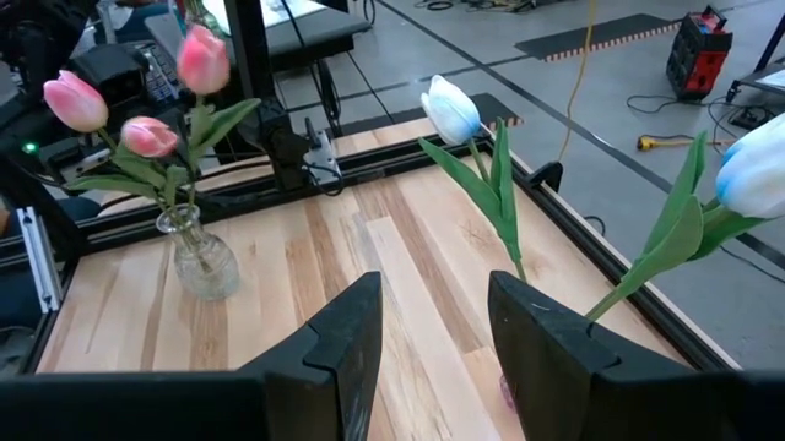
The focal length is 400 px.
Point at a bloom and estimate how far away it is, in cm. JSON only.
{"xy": [75, 99], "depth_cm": 31.2}
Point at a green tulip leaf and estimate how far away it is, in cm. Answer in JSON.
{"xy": [111, 183], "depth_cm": 37.7}
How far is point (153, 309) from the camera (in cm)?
54.7
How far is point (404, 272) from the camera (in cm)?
56.1
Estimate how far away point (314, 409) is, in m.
0.048
